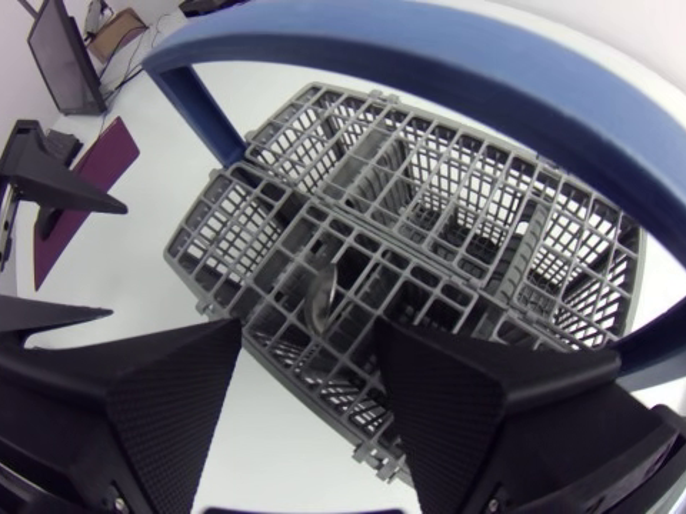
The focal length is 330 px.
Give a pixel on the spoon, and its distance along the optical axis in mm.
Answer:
(325,291), 124 mm

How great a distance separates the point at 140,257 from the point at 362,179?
1.051 feet

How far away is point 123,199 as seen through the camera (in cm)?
40.5

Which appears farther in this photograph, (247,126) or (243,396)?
(247,126)

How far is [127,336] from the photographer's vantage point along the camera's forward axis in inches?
11.89

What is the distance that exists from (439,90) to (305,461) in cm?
25.3

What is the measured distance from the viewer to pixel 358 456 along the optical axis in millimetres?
103

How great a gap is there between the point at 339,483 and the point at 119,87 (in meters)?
0.984

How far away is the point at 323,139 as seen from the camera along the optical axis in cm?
16.9

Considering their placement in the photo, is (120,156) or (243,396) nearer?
(243,396)

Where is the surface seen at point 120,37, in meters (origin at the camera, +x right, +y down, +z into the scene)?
(-1.306, -1.320, 1.273)

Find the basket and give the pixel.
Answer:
(440, 186)

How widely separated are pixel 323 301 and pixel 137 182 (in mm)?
433

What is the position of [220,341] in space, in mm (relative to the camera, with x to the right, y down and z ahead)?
(-38, 27, 95)

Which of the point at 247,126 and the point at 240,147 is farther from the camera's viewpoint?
the point at 247,126

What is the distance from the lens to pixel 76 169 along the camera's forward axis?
20.51 inches

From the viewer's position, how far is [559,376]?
45 mm

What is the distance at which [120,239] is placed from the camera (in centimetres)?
37.0

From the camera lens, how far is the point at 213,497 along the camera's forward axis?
21.1 cm
